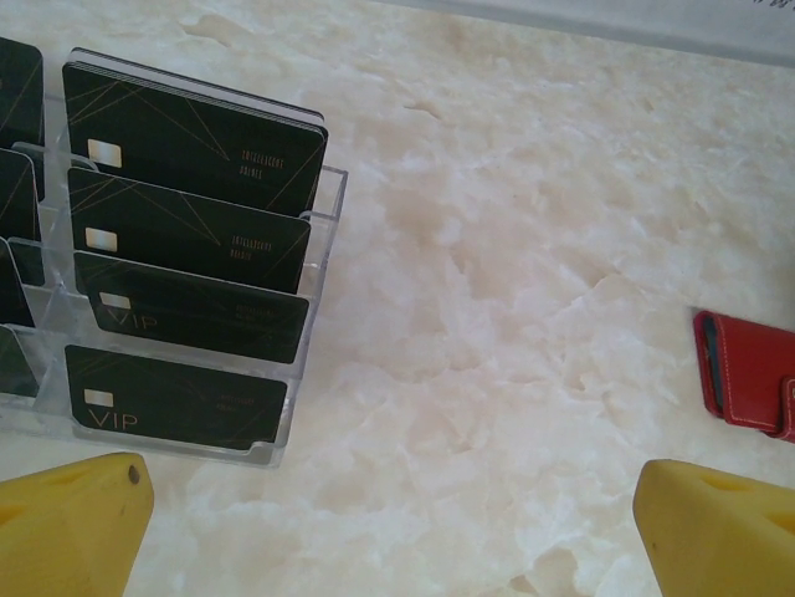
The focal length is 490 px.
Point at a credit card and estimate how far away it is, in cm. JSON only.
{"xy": [144, 397], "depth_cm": 20.0}
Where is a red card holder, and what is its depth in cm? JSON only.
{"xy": [752, 353], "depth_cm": 32.3}
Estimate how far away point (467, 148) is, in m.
0.35
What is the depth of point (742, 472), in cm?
30.3
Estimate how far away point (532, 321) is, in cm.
30.7
